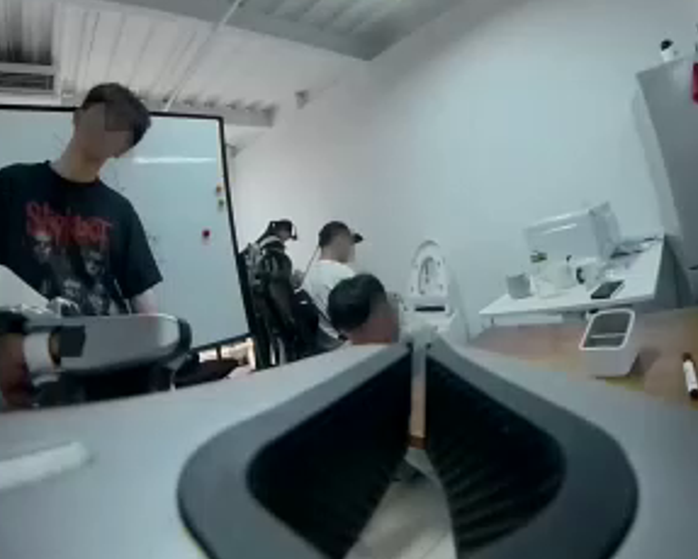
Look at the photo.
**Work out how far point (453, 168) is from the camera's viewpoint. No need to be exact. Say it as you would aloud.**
Two hundred fifty-four centimetres.

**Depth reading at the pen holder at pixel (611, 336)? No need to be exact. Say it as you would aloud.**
Sixty-four centimetres.

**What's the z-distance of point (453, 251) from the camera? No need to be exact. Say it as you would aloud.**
Two hundred seventy centimetres.

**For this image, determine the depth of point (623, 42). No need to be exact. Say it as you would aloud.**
One hundred forty-one centimetres.

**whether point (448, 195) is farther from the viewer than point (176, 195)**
Yes.

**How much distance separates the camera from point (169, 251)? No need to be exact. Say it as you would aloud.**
One hundred thirty-four centimetres.

